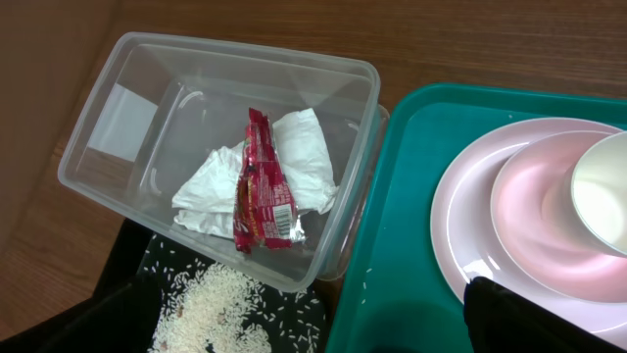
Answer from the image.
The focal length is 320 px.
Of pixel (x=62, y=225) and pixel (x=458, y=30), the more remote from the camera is pixel (x=62, y=225).
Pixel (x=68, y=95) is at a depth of 535 mm.
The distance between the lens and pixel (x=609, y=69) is 282 mm.
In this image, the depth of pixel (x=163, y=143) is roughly 432 mm.
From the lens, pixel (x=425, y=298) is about 284 mm away.
